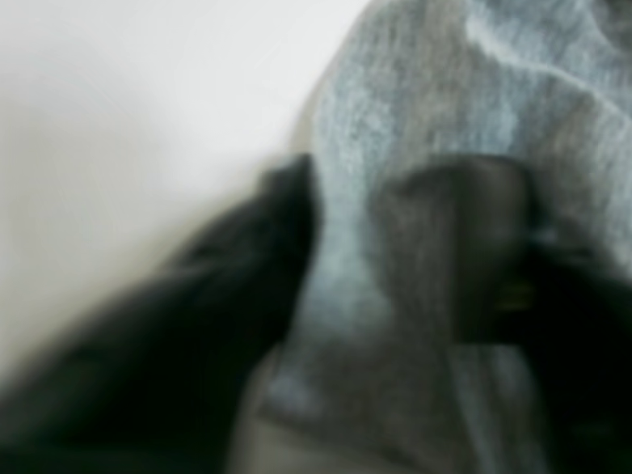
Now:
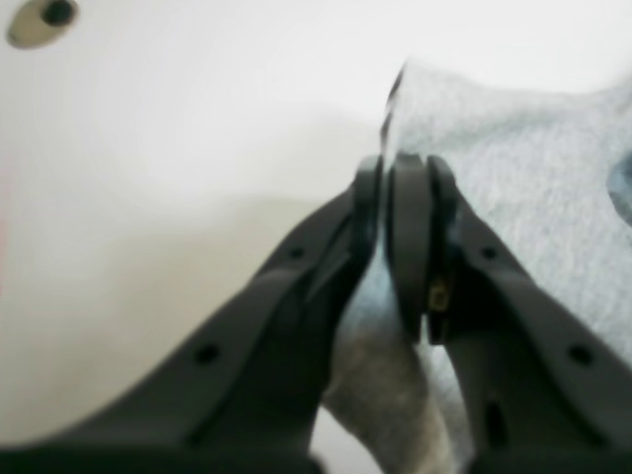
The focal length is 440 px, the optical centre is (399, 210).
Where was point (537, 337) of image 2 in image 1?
on the gripper
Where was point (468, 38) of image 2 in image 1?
out of view
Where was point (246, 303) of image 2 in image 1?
on the gripper
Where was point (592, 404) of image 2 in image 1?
on the gripper
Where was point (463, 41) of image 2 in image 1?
out of view
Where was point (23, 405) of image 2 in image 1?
out of view
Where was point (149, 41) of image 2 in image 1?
out of view
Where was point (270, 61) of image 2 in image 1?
out of view
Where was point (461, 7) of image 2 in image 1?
out of view
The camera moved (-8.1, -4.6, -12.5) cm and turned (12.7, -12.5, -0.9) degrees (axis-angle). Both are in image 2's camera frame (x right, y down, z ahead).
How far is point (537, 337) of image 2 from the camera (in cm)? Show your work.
In image 1: it moves with the camera, so can't triangulate
Estimated depth ≈ 6.5 cm
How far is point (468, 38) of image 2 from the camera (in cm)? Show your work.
In image 1: out of view, so can't triangulate
Estimated depth ≈ 33.2 cm
